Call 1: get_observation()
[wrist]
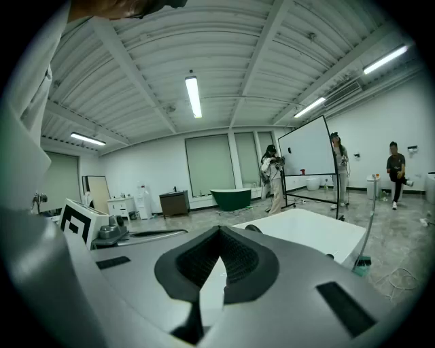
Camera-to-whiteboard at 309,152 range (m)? 2.08 m
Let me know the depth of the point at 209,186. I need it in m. 5.30 m
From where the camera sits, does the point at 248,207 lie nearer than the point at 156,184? yes
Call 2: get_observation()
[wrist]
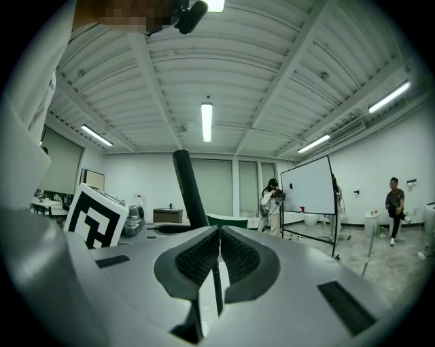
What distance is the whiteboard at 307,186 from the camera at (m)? 2.22 m
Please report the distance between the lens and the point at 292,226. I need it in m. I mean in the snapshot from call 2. 4.47 m
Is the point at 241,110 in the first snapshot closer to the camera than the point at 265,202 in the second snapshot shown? no
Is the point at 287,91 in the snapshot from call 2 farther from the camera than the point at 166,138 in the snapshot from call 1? no
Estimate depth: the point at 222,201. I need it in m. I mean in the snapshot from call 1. 4.41 m
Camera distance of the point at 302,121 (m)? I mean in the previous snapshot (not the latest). 4.93 m
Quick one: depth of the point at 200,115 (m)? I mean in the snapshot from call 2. 3.42 m
